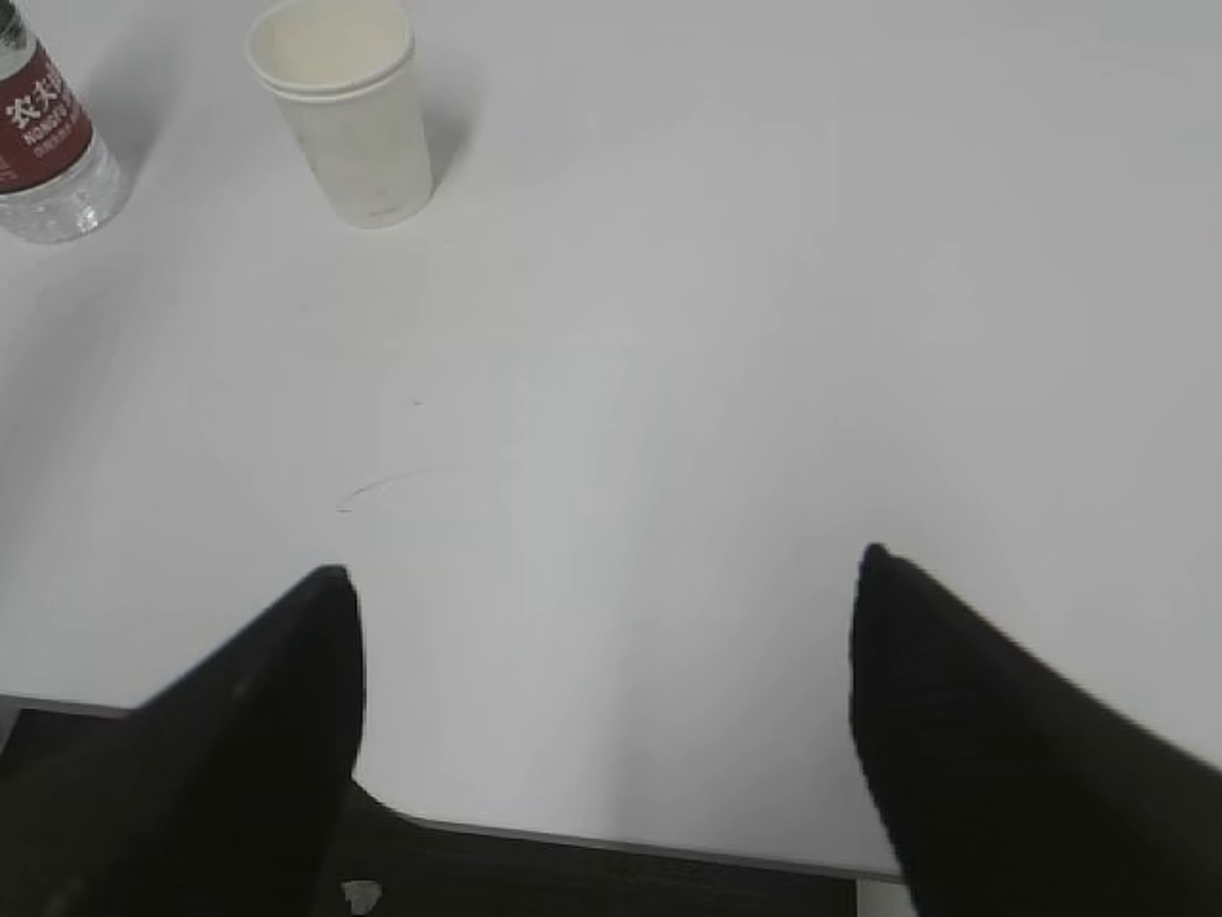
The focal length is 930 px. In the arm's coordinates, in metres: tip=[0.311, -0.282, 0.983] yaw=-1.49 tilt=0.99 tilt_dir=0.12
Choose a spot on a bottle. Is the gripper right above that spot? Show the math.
Bottle: pixel (62, 180)
Spot straight below the gripper: (638, 868)
Offset right in the image ≈ -0.267 m
Offset up in the image ≈ 0.301 m
Image right, in the arm's axes = (cos(yaw), sin(yaw)) = (cos(-1.49), sin(-1.49)) = (0.081, -0.997)
Image up, in the arm's axes = (-sin(yaw), cos(yaw)) = (0.997, 0.081)
Move = offset right × image right + offset up × image up = -0.267 × (0.081, -0.997) + 0.301 × (0.997, 0.081) = (0.278, 0.291) m
Goal = tip + move = (0.311, -0.282) + (0.278, 0.291) = (0.589, 0.009) m
Distance to move = √(0.278² + 0.291²) = 0.402 m
Lined up (within 0.02 m)? 0.402 ≥ 0.02, so no
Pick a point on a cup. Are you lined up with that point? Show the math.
Cup: pixel (333, 58)
Spot straight below the gripper: (638, 868)
Offset right in the image ≈ -0.133 m
Offset up in the image ≈ 0.344 m
Image right, in the arm's axes = (cos(yaw), sin(yaw)) = (cos(-1.49), sin(-1.49)) = (0.081, -0.997)
Image up, in the arm's axes = (-sin(yaw), cos(yaw)) = (0.997, 0.081)
Move = offset right × image right + offset up × image up = -0.133 × (0.081, -0.997) + 0.344 × (0.997, 0.081) = (0.332, 0.160) m
Goal = tip + move = (0.311, -0.282) + (0.332, 0.160) = (0.643, -0.122) m
Distance to move = √(0.332² + 0.160²) = 0.369 m
Lined up (within 0.02 m)? 0.369 ≥ 0.02, so no
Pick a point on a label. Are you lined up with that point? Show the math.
Label: pixel (44, 123)
Spot straight below the gripper: (638, 868)
Offset right in the image ≈ -0.263 m
Offset up in the image ≈ 0.309 m
Image right, in the arm's axes = (cos(yaw), sin(yaw)) = (cos(-1.49), sin(-1.49)) = (0.081, -0.997)
Image up, in the arm's axes = (-sin(yaw), cos(yaw)) = (0.997, 0.081)
Move = offset right × image right + offset up × image up = -0.263 × (0.081, -0.997) + 0.309 × (0.997, 0.081) = (0.287, 0.287) m
Goal = tip + move = (0.311, -0.282) + (0.287, 0.287) = (0.598, 0.005) m
Distance to move = √(0.287² + 0.287²) = 0.406 m
Lined up (within 0.02 m)? 0.406 ≥ 0.02, so no
